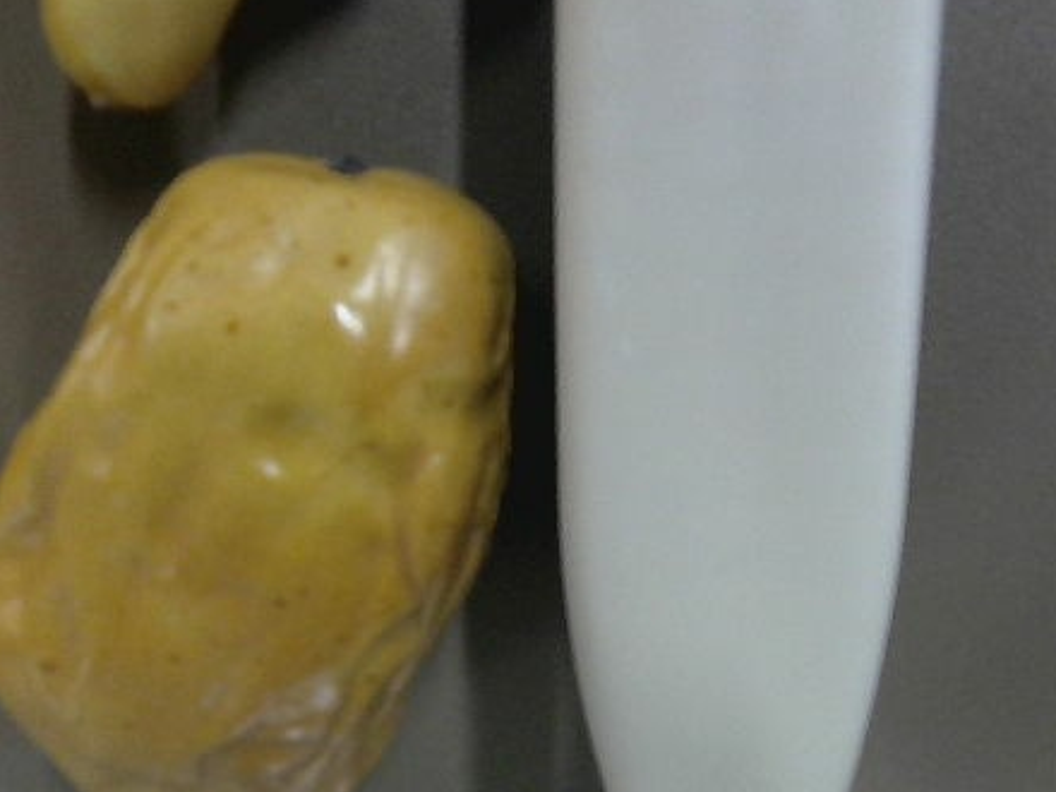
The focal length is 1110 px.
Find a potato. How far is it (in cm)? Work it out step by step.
Location: (253, 498)
Opposite edges: (53, 387), (461, 600)
Size in pixels = sqrt((461 - 53)^2 + (600 - 387)^2) = 460 px
True size: about 5.2 cm
Distance = focal length * true size / size in pixels = 1110 * 5.2 / 460 = 12.5 cm
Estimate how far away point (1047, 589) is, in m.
0.18
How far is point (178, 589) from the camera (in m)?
0.12
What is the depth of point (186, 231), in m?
0.12
